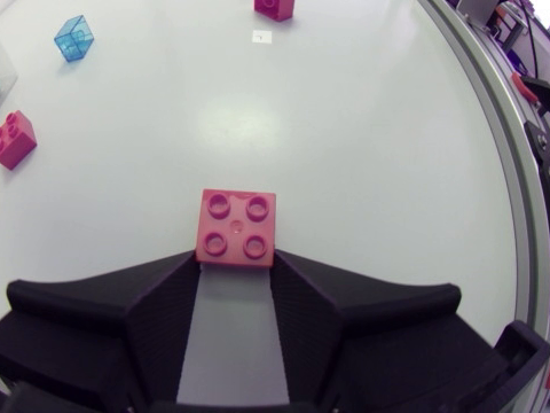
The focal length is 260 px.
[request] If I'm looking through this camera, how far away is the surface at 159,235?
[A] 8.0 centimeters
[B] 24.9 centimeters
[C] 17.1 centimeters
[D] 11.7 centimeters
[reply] [D]
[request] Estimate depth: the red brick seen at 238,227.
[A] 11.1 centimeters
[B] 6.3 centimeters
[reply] [A]
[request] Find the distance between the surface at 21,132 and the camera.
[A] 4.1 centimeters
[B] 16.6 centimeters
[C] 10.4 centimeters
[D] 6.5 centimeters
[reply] [C]
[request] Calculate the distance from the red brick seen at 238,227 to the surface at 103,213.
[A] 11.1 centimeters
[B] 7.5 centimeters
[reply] [B]
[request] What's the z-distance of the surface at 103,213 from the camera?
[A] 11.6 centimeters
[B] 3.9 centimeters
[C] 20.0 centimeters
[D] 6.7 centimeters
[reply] [A]
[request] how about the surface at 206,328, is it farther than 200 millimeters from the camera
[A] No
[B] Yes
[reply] [A]
